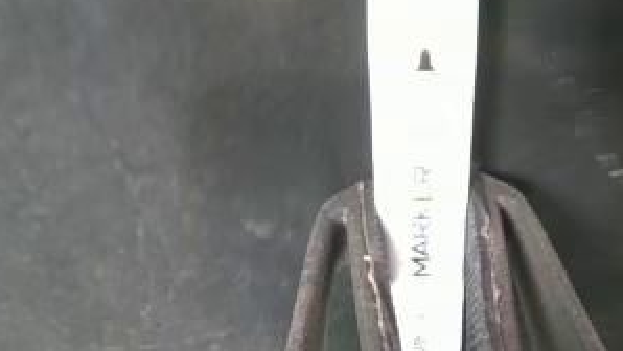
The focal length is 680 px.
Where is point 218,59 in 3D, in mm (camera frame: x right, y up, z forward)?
(-15, 19, 116)

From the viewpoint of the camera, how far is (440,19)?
4.00 inches

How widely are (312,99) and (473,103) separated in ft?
0.090

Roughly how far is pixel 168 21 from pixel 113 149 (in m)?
0.026

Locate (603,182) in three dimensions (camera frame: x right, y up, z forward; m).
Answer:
(0.053, -0.001, 0.119)

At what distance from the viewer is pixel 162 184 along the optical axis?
0.415 ft

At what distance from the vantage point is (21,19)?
116 mm

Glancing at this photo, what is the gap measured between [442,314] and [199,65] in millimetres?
60

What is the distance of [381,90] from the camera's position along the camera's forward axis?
0.106m

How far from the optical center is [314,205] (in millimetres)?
125

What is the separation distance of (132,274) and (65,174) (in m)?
0.023

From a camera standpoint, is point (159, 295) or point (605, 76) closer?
point (605, 76)

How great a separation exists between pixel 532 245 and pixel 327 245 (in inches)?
1.29

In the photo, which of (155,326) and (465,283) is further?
(155,326)

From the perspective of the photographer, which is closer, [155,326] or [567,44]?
[567,44]

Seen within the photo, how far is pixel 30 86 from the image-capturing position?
12.1cm

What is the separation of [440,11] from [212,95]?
41mm

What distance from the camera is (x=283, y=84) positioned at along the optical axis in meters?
0.116

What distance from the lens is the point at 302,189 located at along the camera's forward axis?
124 millimetres

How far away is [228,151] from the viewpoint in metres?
0.122

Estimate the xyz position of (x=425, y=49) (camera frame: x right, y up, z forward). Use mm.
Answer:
(17, 19, 103)
